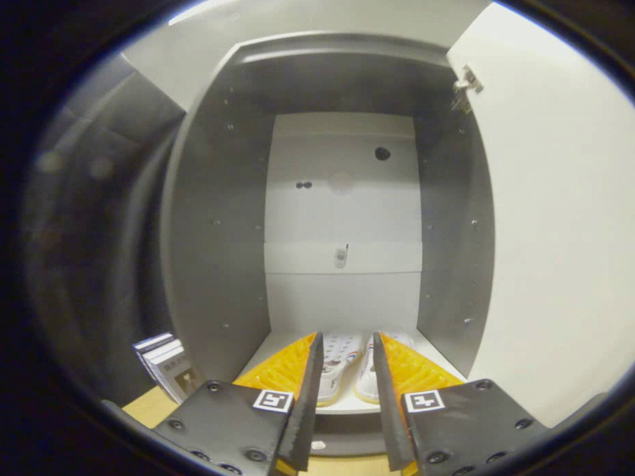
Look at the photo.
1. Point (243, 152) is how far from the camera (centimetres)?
Approximately 34.2 cm.
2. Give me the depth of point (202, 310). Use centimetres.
I'd say 22.7 cm.
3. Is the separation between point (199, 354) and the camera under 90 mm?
No.
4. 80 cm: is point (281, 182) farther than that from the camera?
No.
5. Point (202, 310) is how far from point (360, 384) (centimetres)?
The distance is about 22.7 cm.
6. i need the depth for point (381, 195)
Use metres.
About 0.463 m.
